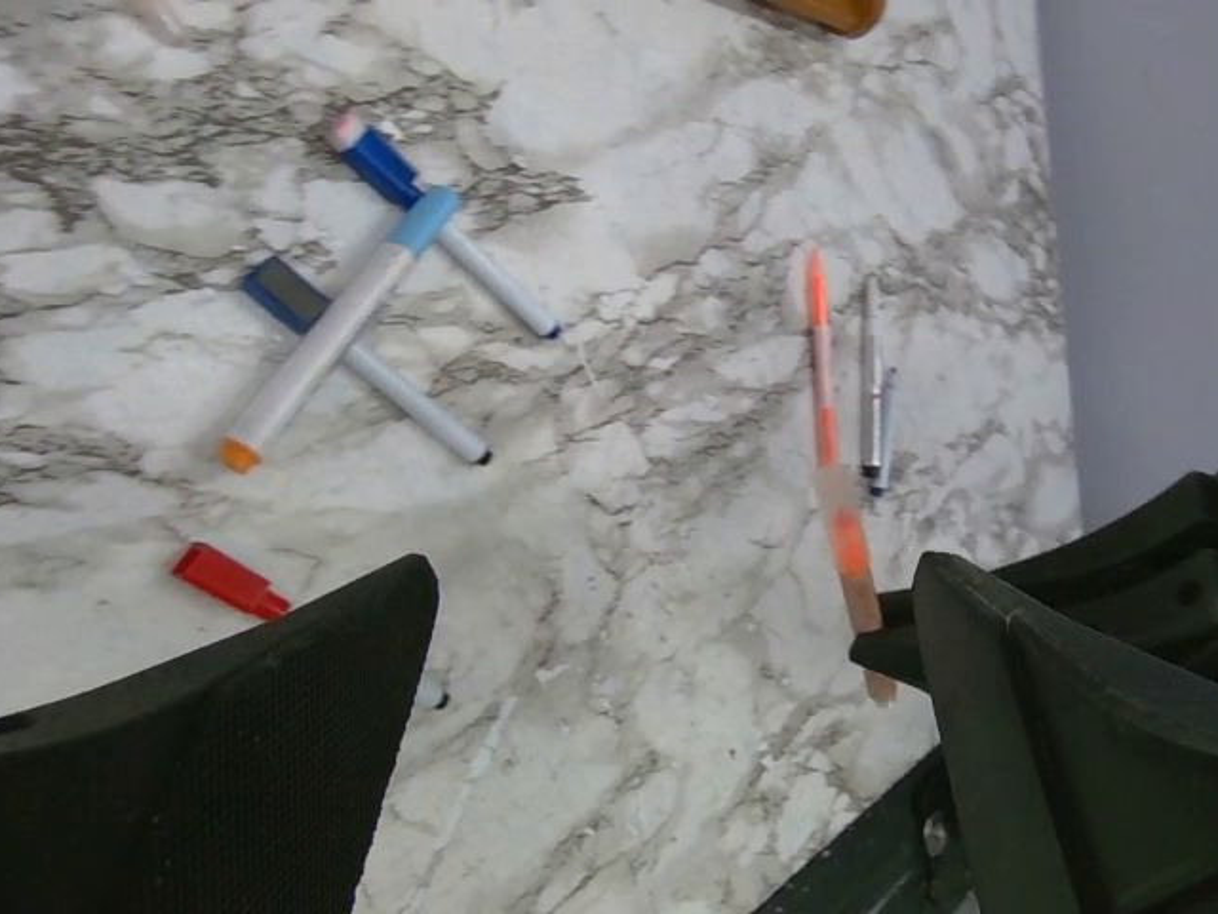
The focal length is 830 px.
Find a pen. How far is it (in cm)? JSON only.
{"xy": [339, 324], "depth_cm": 26.8}
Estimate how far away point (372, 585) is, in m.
0.123
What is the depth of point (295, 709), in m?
0.097
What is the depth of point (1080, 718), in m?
0.084
